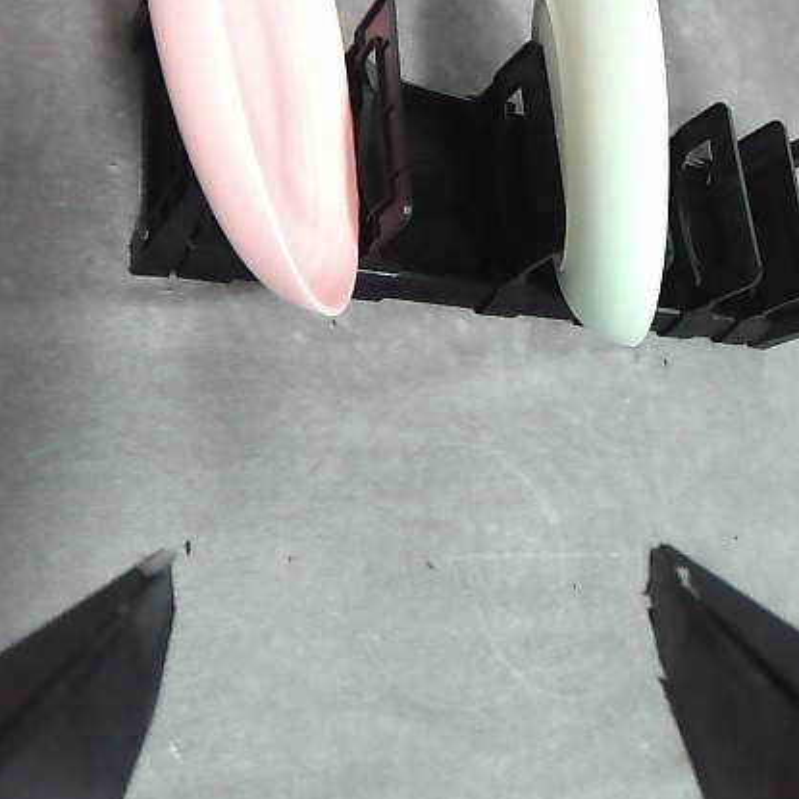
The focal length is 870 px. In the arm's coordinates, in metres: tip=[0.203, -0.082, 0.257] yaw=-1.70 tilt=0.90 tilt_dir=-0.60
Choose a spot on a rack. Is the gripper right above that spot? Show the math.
Rack: at (457, 193)
Going straight down, the gripper lands at: (89, 686)
Error right in the image ≈ 0.142 m
Error up in the image ≈ 0.239 m
Image right, in the arm's axes = (cos(yaw), sin(yaw)) = (cos(-1.70), sin(-1.70)) = (-0.129, -0.992)
Image up, in the arm's axes = (-sin(yaw), cos(yaw)) = (0.992, -0.129)
Move = error right · image right + error up · image up = 0.142 · (-0.129, -0.992) + 0.239 · (0.992, -0.129) = (0.219, -0.172) m
Target = tip + move = (0.203, -0.082) + (0.219, -0.172) = (0.422, -0.254) m
Distance to move = √(0.219² + (-0.172)²) = 0.278 m
Lined up (within 0.02 m)? 0.278 ≥ 0.02, so no
